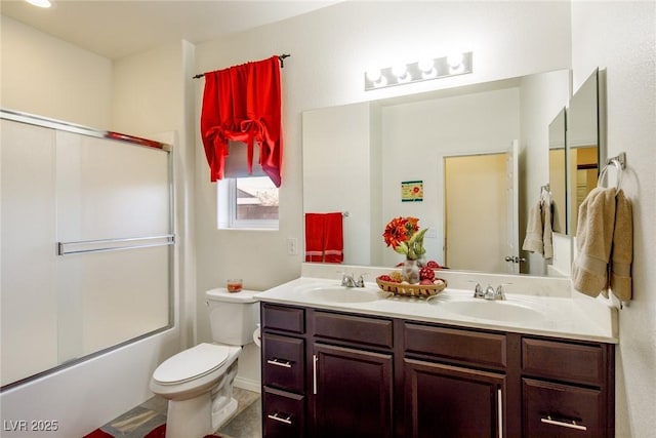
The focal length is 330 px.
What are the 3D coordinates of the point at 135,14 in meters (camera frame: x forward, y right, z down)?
(2.23, -1.31, -1.39)

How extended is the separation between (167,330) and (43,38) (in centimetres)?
236

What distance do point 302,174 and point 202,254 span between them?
1.11 meters

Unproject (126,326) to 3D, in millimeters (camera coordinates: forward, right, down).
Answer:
(2271, -1396, 746)

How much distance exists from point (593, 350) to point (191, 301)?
255 centimetres

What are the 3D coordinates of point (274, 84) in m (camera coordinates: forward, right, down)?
(2.29, -0.38, -0.94)

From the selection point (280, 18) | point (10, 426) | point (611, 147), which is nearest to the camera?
point (611, 147)

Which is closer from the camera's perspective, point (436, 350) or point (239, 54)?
point (436, 350)

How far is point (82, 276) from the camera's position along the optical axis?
202cm

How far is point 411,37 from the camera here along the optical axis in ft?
6.38

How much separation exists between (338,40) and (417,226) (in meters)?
1.30

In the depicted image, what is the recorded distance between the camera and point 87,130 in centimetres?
203

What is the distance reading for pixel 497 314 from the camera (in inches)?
62.7

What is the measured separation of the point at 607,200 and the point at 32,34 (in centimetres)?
352

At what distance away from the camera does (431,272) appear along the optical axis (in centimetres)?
179

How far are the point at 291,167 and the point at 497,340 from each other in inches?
63.9

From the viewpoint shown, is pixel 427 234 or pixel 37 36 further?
pixel 37 36

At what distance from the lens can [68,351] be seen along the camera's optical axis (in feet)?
6.30

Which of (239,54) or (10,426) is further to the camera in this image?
(239,54)

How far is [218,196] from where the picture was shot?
2600mm

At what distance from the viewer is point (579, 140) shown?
143 centimetres

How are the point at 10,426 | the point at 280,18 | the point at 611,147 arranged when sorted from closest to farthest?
the point at 611,147 → the point at 10,426 → the point at 280,18

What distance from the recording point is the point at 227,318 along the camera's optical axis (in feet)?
7.38
